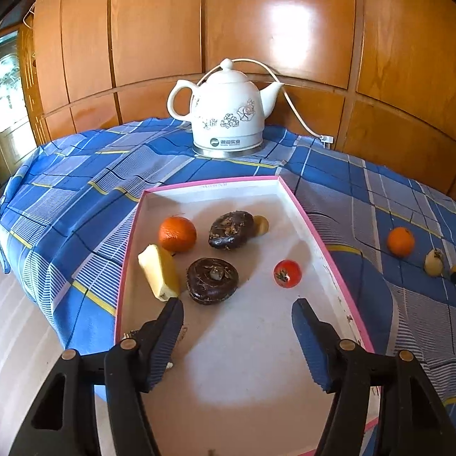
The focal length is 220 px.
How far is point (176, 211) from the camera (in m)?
0.27
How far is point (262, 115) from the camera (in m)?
0.36
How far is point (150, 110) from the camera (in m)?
0.59
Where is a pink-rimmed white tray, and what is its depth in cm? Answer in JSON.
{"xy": [312, 228], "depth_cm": 21.5}
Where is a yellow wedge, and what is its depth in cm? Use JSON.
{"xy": [158, 272], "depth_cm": 16.9}
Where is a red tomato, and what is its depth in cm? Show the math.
Position in the image: (287, 274)
Endpoints: (281, 260), (294, 286)
Apparent span = sqrt((294 - 281)**2 + (286 - 260)**2) = 29 px
True span ~ 2.6 cm
Distance = focal length * true span / apparent span = 220 * 2.6 / 29 = 19.7 cm
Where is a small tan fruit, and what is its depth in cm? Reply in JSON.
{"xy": [260, 224], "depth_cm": 22.9}
